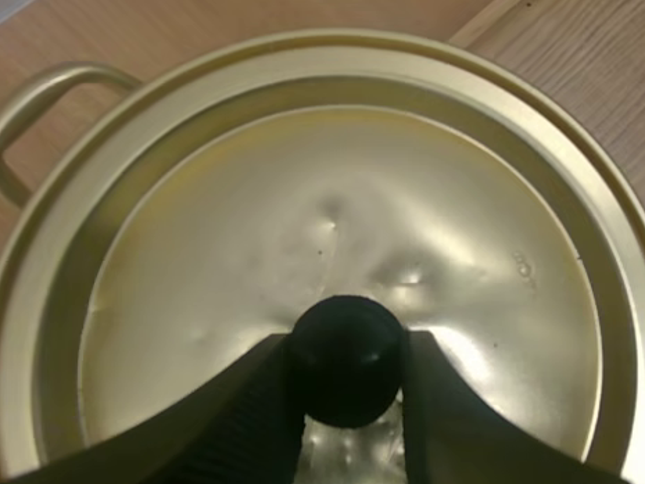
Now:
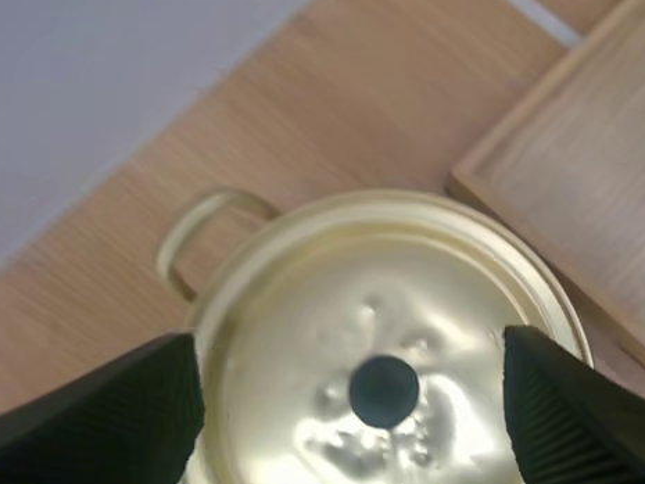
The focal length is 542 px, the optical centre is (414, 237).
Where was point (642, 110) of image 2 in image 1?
[624, 33]
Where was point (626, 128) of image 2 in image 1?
[604, 52]
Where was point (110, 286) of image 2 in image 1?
out of view
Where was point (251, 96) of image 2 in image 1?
out of view
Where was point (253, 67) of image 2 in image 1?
out of view
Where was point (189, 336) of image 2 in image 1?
on the gripper
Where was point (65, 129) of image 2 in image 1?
out of view
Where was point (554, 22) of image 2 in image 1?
out of view
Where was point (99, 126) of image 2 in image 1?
out of view
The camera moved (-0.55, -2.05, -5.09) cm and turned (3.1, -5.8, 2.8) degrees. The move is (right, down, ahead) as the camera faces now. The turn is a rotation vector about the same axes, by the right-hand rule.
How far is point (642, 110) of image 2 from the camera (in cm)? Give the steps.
Match in image 1: (624, 33)
Lens distortion: small
With the camera's turn undone = (624, 33) rotated by (-3.1, 5.8, -2.8) degrees = (675, 46)
Disparity in y = 46 - 110 = -64 px
Pixels from centre = 46 - 237 = -191 px
Depth = (focal length * move down - pixels from centre * move ahead) / disparity = (542 * (-2.05) - (-191) * (-5.09)) / (-64) = (-1111.1 - 972.19) / (-64) = -2083.29 / (-64) = 32.6 cm
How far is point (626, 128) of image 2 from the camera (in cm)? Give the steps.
Match in image 1: (604, 52)
Lens distortion: small
With the camera's turn undone = (604, 52) rotated by (-3.1, 5.8, -2.8) degrees = (655, 67)
Disparity in y = 67 - 128 = -61 px
Pixels from centre = 67 - 237 = -170 px
Depth = (focal length * move down - pixels from centre * move ahead) / disparity = (542 * (-2.05) - (-170) * (-5.09)) / (-61) = (-1111.1 - 865.3) / (-61) = -1976.4 / (-61) = 32.4 cm
